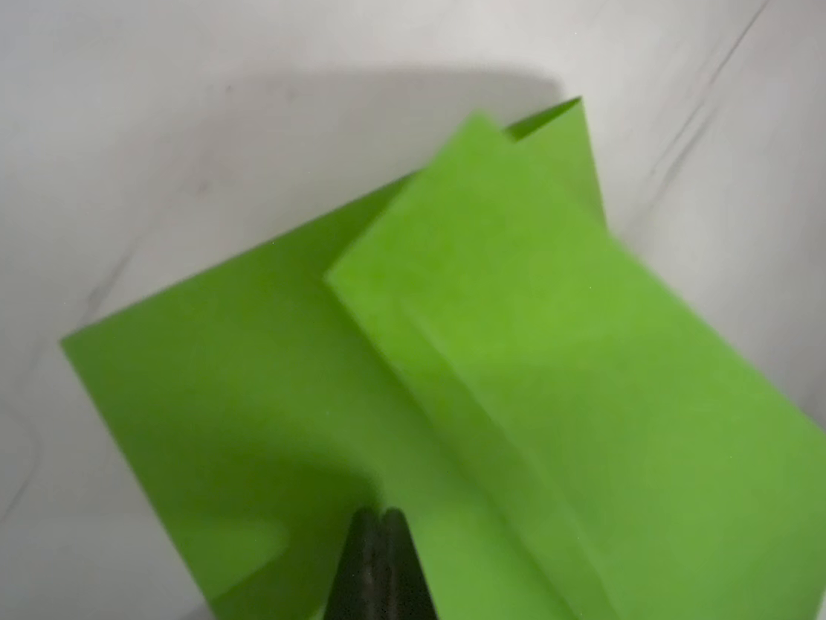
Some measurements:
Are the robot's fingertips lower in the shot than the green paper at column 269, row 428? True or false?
True.
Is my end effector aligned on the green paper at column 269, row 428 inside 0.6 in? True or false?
False.
